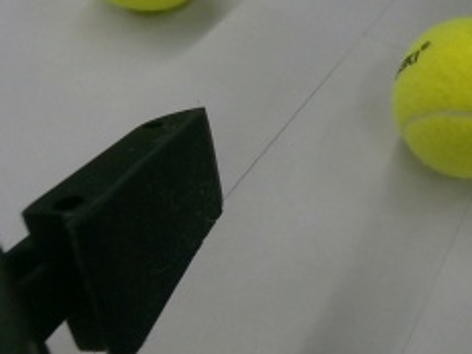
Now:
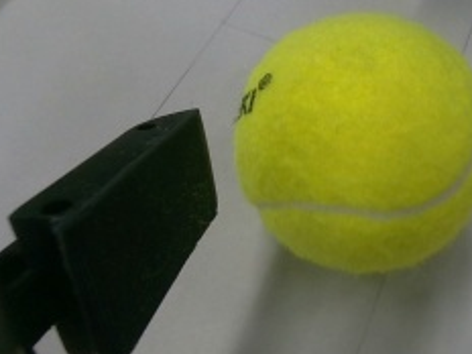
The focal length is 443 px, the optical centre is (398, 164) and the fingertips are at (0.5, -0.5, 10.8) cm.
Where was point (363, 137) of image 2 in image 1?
out of view
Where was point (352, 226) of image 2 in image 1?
out of view
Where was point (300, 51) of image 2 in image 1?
[448, 29]
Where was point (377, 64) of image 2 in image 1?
out of view
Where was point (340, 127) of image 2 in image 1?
out of view
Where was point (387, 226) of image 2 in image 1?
out of view
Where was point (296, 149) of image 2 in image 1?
[446, 77]
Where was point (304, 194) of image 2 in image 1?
[447, 103]
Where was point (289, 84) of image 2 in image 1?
[443, 45]
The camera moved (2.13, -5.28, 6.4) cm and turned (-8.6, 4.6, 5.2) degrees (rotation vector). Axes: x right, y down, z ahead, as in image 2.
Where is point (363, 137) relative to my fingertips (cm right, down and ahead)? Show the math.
Same point in image 1: out of view, so can't triangulate
Depth ≈ 8.8 cm
Right of the camera = (x - centre x) × depth / focal length = (363 - 398) × 8.8 / 443 = -0.7 cm
Down from the camera = (y - centre y) × depth / focal length = (137 - 164) × 8.8 / 443 = -0.5 cm
From the fingertips = (right, down, depth) - fingertips = (-0.7, -0.5, 8.8) - (0.5, -0.5, 10.8) = (-1.2, 0.0, -2.0) cm
If I closed now, would that point be between the fingertips? yes
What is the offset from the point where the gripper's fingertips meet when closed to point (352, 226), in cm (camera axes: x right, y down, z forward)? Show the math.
Same point in image 1: out of view, so can't triangulate
Depth ≈ 9.4 cm
Right of the camera = (x - centre x) × depth / focal length = (352 - 398) × 9.4 / 443 = -1.0 cm
Down from the camera = (y - centre y) × depth / focal length = (226 - 164) × 9.4 / 443 = 1.3 cm
From the fingertips = (right, down, depth) - fingertips = (-1.0, 1.3, 9.4) - (0.5, -0.5, 10.8) = (-1.5, 1.8, -1.4) cm
If I closed now, would that point be between the fingertips? maybe
